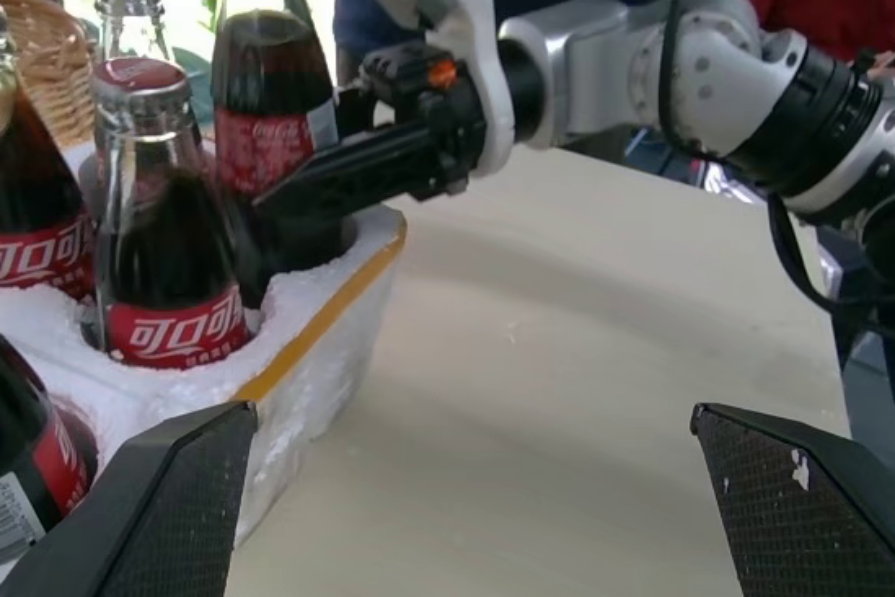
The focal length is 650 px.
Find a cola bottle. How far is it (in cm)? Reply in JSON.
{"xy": [168, 313], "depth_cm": 21.7}
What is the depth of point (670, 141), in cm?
29.3
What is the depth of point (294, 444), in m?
0.300
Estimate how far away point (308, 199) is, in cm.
26.0
